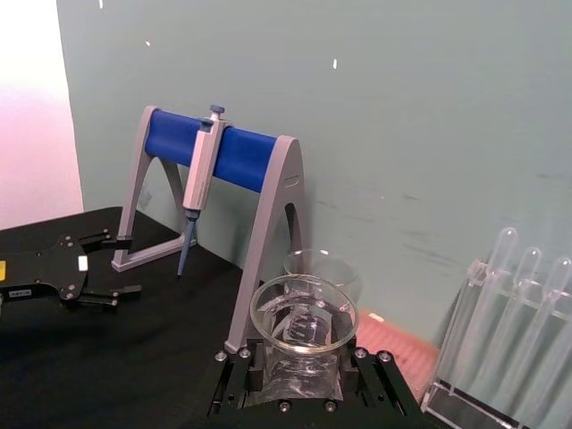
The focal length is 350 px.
how much behind the point at [64, 286] is the point at [40, 233]
I need it in cm.
=> 33.3
distance from camera to the point at [254, 74] (cm)?
=> 52.6
Distance from camera to the point at [78, 209]: does it exceed 200 centimetres? Reply YES or NO.
=> NO
Would you say the point at [173, 31] is behind the point at [522, 358], depth-wise, from the camera's view? Reply YES or NO.
=> YES
